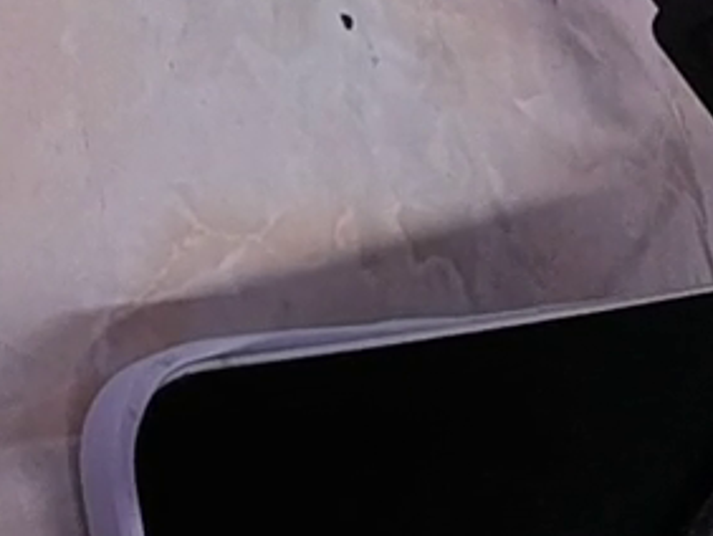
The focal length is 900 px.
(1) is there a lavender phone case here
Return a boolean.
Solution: True
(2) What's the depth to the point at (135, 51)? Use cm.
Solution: 12.9cm.
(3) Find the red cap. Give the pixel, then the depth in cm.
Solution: I don't see the red cap anywhere in the frame.
